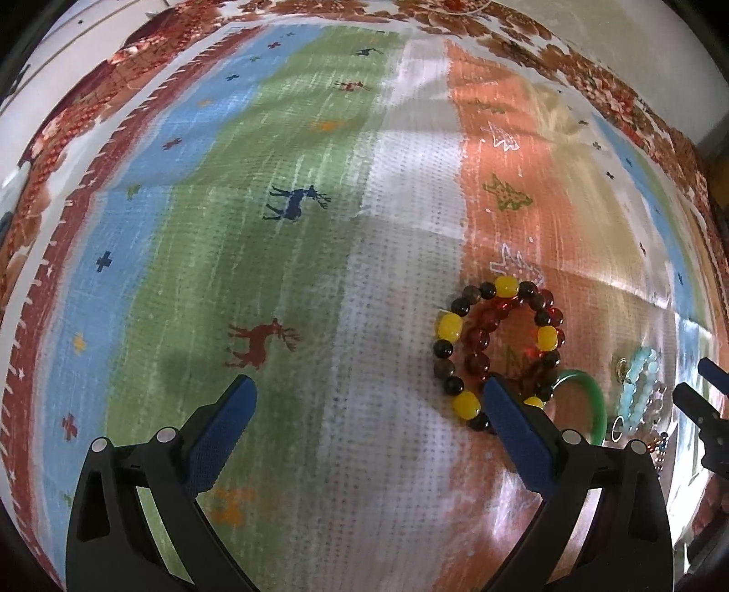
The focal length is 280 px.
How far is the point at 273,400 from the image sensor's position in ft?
0.376

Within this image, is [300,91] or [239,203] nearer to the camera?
[239,203]

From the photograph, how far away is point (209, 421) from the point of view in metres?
0.070

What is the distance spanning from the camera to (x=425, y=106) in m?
0.207

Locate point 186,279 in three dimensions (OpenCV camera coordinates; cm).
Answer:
(-9.9, -1.1, 12.7)

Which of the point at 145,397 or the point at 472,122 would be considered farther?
the point at 472,122

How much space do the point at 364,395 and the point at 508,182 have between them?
0.608ft

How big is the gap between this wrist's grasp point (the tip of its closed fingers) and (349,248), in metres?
0.065

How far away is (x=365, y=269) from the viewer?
0.142 meters

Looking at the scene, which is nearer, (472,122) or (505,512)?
(505,512)

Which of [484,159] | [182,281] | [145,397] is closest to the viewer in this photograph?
[145,397]

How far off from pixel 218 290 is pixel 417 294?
10.3cm

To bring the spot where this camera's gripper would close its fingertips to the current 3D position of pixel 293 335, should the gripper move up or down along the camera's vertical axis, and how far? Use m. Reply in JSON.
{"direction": "up", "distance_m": 0.018}

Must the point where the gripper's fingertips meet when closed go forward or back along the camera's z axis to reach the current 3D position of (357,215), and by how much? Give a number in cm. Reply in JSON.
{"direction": "forward", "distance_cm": 2.3}

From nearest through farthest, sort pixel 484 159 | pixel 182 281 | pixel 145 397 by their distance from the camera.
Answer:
pixel 145 397 < pixel 182 281 < pixel 484 159

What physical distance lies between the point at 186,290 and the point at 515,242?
201 mm

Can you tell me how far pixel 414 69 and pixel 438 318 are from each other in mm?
283

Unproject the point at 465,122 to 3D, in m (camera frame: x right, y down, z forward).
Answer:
(0.086, -0.160, 0.204)

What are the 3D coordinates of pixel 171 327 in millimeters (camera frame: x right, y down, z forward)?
(-102, 14, 118)

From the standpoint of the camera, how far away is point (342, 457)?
10.9 cm

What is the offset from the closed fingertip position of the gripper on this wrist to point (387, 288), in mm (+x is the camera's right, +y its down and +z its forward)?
(10, -41, 10)

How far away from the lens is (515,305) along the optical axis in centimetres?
14.5

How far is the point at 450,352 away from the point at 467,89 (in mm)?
288

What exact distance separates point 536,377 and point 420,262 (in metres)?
0.092

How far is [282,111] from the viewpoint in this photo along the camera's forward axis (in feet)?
0.593

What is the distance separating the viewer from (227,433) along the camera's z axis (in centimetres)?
7.8

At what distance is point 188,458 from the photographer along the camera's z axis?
54 millimetres
